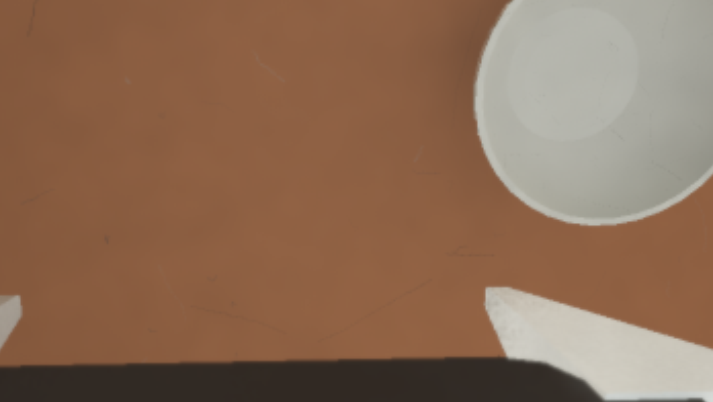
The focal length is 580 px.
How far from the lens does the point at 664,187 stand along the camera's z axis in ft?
0.878

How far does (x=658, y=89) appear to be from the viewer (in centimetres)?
28.0

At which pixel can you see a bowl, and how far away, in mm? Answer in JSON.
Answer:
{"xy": [617, 78], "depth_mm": 283}

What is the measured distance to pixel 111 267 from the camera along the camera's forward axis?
0.290 metres

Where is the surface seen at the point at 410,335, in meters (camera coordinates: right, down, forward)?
(0.028, 0.072, 0.323)

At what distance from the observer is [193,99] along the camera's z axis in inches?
10.45

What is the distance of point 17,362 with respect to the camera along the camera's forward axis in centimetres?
30.2

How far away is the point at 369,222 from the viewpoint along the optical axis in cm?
29.8

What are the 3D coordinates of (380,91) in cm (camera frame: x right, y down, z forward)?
(1.0, -5.2, 27.5)

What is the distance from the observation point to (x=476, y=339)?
1.078ft

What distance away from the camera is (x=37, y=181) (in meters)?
0.270
